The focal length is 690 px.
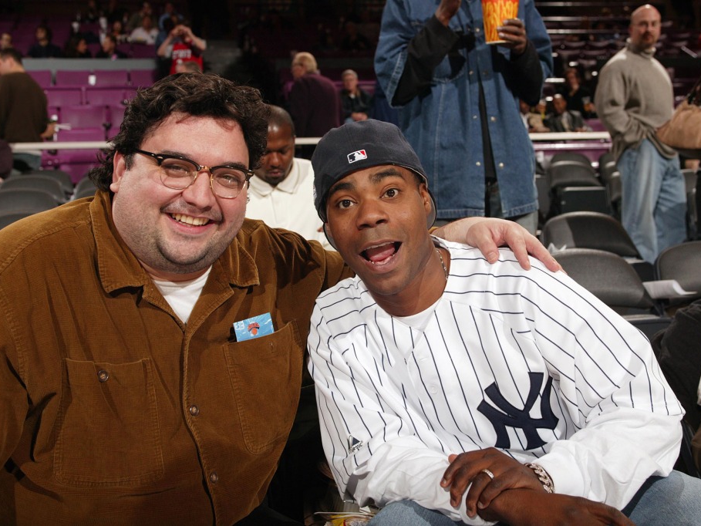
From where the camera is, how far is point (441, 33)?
8.95 ft

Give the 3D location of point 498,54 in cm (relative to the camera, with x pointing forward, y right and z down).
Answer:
(294, 63, -89)

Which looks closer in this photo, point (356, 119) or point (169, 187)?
point (169, 187)

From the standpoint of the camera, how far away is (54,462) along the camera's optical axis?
1724mm

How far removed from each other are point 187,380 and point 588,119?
10397 millimetres

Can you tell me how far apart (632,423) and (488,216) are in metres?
1.50

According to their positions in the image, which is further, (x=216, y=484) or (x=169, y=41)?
(x=169, y=41)

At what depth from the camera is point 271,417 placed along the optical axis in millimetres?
1999

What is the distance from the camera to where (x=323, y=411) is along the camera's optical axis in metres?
1.98

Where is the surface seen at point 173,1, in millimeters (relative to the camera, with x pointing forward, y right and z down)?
(18009, -4664, -6883)

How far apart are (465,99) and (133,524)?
2074 millimetres

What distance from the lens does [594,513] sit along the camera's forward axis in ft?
4.81

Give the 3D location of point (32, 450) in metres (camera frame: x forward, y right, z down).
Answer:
(1.74, -0.81, 0.48)

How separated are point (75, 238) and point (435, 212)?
42.2 inches

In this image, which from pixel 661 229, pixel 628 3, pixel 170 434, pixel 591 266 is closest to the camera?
pixel 170 434

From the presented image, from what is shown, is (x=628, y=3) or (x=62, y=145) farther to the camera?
(x=628, y=3)

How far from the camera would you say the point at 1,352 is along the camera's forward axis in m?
1.64

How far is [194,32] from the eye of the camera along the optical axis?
1561cm

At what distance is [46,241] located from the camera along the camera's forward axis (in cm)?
180

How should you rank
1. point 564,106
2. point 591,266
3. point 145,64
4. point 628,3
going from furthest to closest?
point 628,3
point 145,64
point 564,106
point 591,266

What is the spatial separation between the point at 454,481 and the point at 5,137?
7949mm

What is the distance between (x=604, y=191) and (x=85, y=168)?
669cm

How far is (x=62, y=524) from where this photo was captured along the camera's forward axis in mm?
1752
